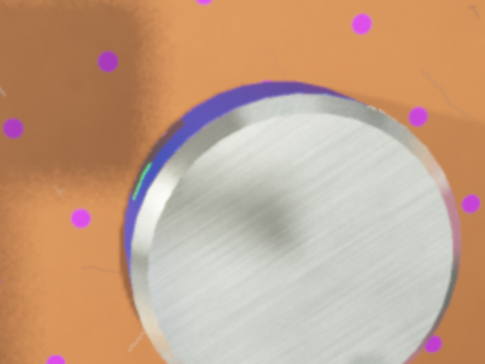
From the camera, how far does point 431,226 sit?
0.216 metres

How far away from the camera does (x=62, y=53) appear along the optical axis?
0.223 meters

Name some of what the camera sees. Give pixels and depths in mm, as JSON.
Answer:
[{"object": "can", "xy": [291, 246], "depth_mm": 211}]

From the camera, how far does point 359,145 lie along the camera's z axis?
208mm

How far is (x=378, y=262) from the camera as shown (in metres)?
0.216

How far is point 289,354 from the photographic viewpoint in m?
0.218

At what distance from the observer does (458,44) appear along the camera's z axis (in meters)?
0.244
